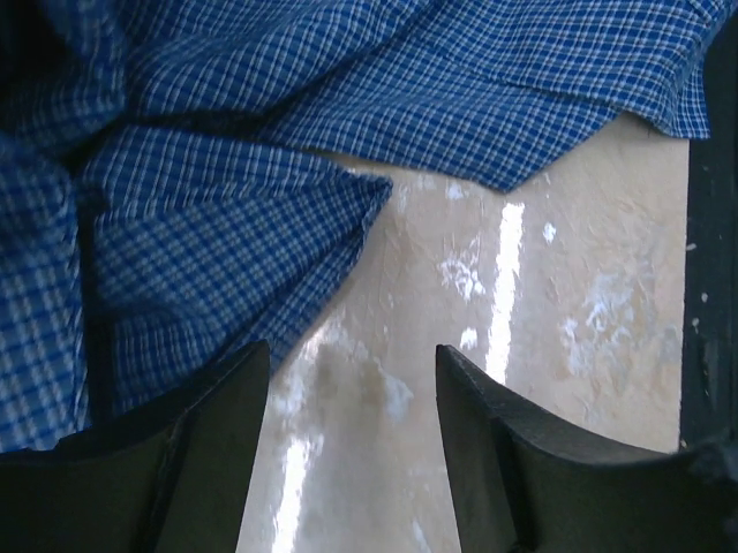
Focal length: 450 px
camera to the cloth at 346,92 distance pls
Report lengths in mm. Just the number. 240
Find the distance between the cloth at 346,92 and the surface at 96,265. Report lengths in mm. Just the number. 148
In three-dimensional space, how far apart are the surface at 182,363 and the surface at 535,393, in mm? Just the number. 167
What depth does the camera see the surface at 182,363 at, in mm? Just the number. 195
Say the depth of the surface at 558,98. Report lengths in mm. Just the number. 226
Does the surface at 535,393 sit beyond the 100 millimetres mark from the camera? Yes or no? Yes
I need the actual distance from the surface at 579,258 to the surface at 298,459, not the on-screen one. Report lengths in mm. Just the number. 175
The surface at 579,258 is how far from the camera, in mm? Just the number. 232
